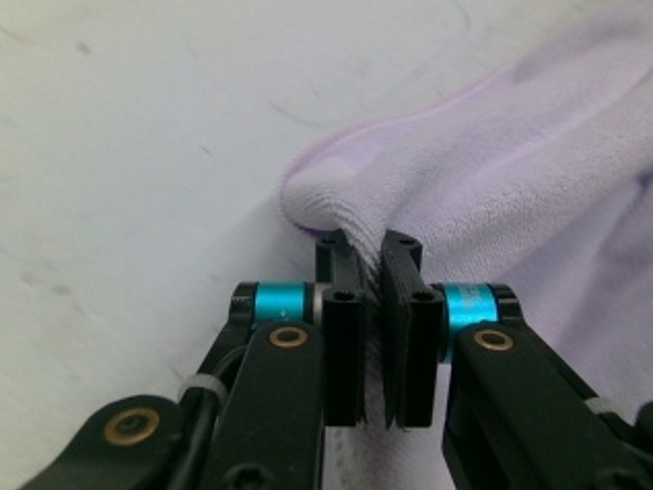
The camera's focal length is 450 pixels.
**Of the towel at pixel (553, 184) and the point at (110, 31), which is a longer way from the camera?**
The point at (110, 31).

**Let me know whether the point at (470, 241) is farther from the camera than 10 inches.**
No.

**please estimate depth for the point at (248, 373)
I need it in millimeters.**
Around 63 millimeters.

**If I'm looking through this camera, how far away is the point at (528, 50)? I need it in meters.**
Around 0.253 meters.

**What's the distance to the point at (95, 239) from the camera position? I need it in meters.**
Around 0.176 meters.

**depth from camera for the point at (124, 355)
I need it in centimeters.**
Around 15.3 centimeters.

